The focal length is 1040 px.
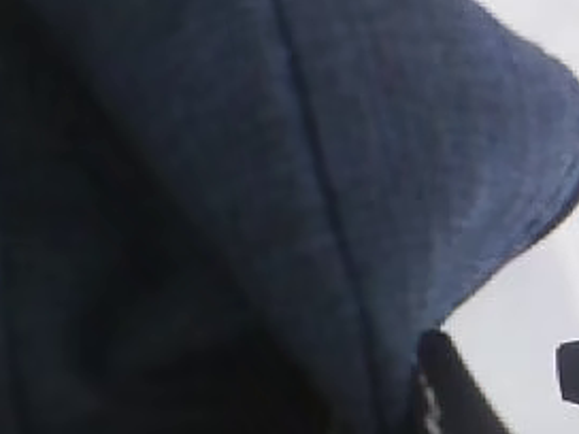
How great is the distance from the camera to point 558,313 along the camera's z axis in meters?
0.578

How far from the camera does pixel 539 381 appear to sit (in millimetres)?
558

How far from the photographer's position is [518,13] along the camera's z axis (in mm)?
574

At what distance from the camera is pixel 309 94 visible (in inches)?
3.88
